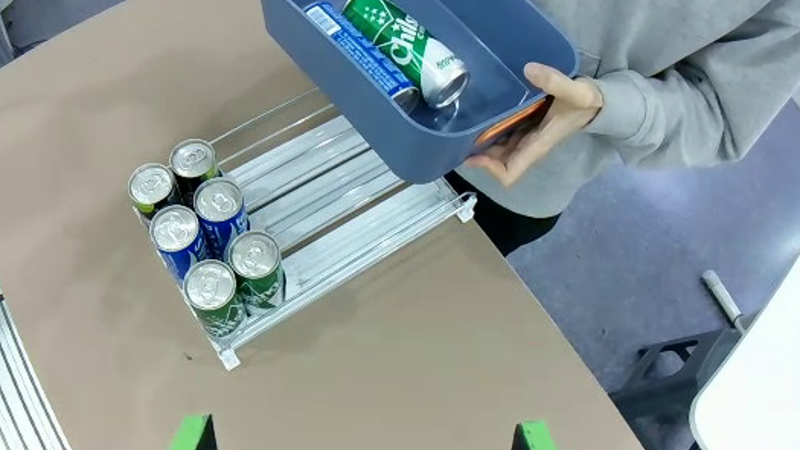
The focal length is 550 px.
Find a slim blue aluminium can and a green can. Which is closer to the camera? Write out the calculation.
Slim blue aluminium can: pixel (218, 203), depth ≈ 54.9 cm
Green can: pixel (421, 55), depth ≈ 45.5 cm
Compare the depths: 45.5 < 54.9
Answer: green can
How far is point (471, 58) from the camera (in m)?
0.521
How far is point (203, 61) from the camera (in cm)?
78.9
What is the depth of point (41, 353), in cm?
61.5
